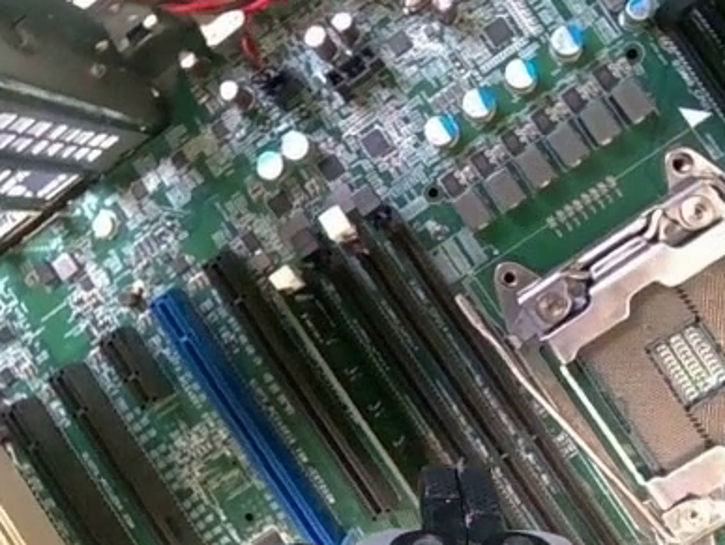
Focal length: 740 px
Q1. From this vantage point, how far off is point (255, 418)?
A. 10.1 cm
B. 21.7 cm
A1. B

Q2. Can you tell how far point (293, 23) is from the camera?
A. 21.6 cm
B. 93.6 cm
C. 45.0 cm
A2. A

Q3. Between point (439, 414) and point (240, 45), how far is it?
A. 25.7 cm
B. 12.1 cm
C. 5.7 cm
D. 54.7 cm
A3. B

Q4. Estimate the distance from the camera to point (240, 45).
A. 44.3 cm
B. 21.5 cm
A4. B

